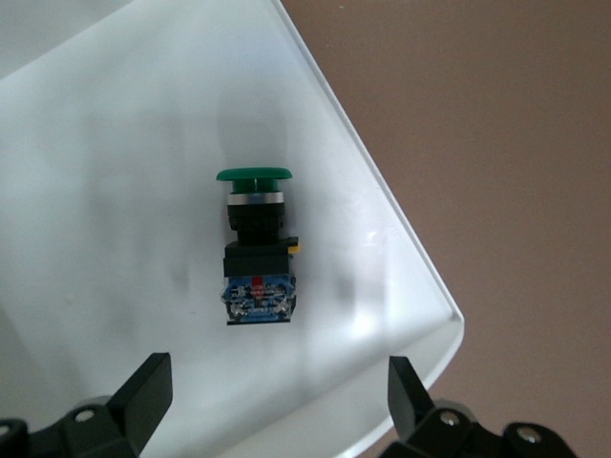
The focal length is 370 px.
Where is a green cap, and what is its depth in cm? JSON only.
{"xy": [249, 180], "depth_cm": 18.8}
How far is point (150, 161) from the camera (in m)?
0.211
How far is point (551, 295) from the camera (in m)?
0.278
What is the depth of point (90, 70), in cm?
20.9
